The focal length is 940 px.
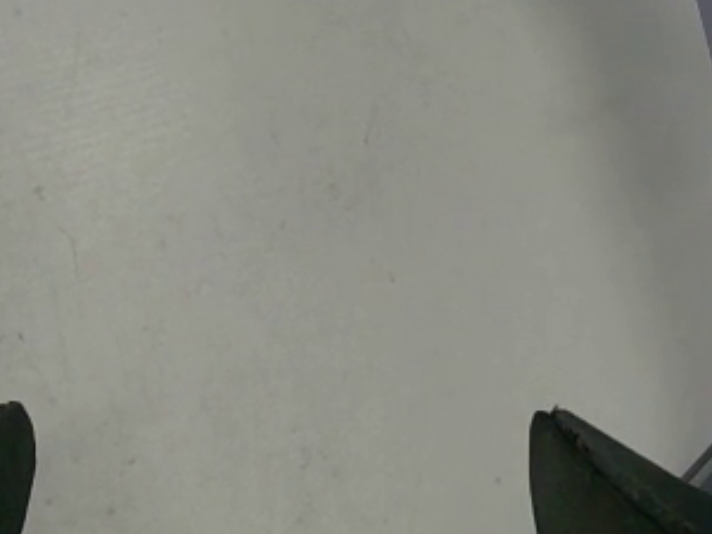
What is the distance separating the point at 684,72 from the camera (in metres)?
0.703

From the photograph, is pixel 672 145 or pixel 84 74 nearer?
pixel 84 74

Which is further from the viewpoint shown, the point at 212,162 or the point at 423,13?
the point at 423,13

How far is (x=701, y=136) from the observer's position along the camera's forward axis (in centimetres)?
71.2

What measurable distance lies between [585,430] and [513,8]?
468 millimetres

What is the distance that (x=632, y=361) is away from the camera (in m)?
0.611

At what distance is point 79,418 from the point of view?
1.117ft

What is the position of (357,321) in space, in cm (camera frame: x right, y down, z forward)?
(0.0, 2.6, 44.5)

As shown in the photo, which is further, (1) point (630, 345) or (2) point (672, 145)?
(2) point (672, 145)

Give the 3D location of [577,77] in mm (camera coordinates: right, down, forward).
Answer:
(139, -119, 601)

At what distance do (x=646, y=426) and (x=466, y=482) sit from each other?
0.616 feet

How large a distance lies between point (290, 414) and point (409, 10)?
0.223 m

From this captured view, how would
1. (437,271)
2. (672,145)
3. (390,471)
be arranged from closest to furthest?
1. (390,471)
2. (437,271)
3. (672,145)

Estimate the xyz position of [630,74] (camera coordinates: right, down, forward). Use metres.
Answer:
(0.185, -0.129, 0.647)

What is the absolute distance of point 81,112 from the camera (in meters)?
0.356

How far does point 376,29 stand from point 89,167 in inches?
7.18

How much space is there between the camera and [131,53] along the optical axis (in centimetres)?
37.4

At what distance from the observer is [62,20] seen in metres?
0.355

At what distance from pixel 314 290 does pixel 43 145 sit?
0.459 feet

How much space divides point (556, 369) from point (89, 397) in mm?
302

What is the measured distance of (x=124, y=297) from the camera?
1.178 feet

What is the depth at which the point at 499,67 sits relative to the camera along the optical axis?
54.4 cm

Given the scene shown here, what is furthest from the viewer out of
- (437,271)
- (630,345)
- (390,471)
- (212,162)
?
(630,345)
